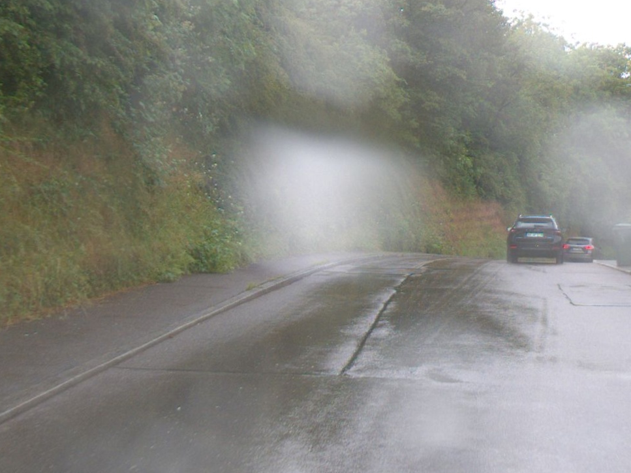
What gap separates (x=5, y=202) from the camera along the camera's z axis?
1178 cm

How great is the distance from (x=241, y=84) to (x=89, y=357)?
662 inches

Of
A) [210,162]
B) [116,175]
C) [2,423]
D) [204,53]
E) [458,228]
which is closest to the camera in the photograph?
[2,423]

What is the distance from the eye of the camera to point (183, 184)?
18858 mm

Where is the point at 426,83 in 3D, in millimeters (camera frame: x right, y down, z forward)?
(5935, -7836, 56290)

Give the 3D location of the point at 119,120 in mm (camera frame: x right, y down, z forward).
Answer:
(-2923, -1670, 16276)

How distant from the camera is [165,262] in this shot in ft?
56.2

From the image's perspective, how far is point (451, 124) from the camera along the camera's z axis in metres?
62.9

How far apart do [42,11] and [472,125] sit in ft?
189

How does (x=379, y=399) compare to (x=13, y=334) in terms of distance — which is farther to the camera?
(x=13, y=334)

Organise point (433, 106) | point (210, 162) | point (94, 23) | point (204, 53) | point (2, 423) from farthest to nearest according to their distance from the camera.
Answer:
1. point (433, 106)
2. point (210, 162)
3. point (204, 53)
4. point (94, 23)
5. point (2, 423)

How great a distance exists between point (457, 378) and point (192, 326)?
3.93m

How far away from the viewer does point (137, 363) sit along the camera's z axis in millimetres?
9389

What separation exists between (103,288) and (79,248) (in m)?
0.82

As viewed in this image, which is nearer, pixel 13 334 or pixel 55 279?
pixel 13 334

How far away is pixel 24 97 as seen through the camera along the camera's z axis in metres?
13.4

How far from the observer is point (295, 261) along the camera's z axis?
81.4 feet

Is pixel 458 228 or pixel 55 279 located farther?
pixel 458 228

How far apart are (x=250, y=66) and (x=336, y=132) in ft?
43.7

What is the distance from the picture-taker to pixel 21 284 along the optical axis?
458 inches

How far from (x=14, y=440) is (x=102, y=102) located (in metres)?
8.10

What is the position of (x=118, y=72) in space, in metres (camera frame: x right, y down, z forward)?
(-2.72, -2.17, 14.99)

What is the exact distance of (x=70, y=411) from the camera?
7.57 meters
